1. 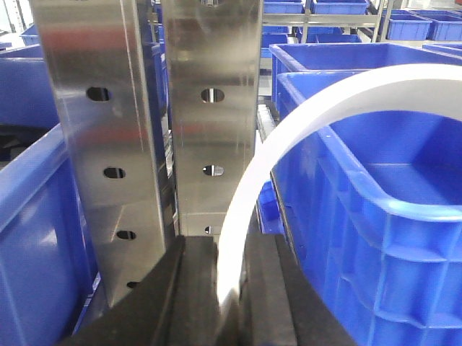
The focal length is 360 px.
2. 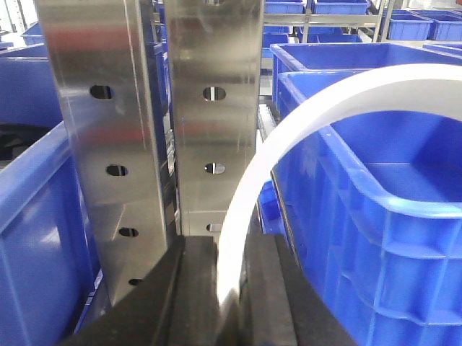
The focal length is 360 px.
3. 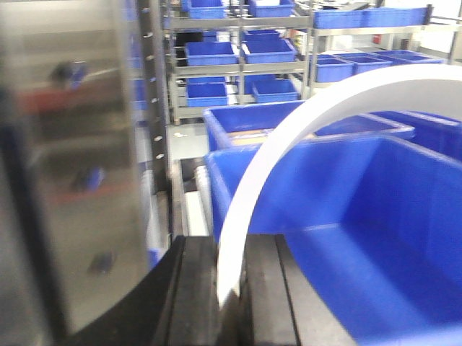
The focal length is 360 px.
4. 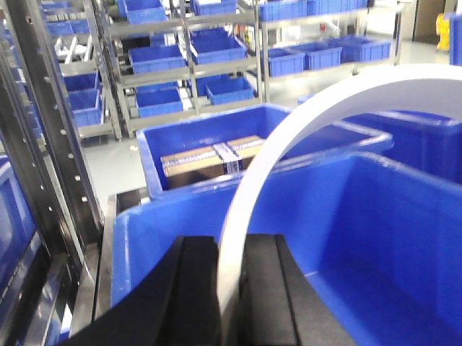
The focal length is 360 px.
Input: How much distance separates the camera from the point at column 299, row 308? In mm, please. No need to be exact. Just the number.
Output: 76
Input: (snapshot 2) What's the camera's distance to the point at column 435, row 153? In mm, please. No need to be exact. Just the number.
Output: 594
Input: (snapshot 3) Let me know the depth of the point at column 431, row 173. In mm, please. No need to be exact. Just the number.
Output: 498
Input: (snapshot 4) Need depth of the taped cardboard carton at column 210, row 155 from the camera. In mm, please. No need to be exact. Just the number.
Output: 817
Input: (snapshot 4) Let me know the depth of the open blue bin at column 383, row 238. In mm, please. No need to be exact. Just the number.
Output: 442
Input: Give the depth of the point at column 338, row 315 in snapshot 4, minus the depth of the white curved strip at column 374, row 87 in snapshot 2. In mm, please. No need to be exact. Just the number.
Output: 303
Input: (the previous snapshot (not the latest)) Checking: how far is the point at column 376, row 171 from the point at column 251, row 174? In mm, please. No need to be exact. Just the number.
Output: 562
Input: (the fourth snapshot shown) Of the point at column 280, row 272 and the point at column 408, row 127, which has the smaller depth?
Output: point at column 280, row 272
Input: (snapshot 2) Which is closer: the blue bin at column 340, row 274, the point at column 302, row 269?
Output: blue bin at column 340, row 274
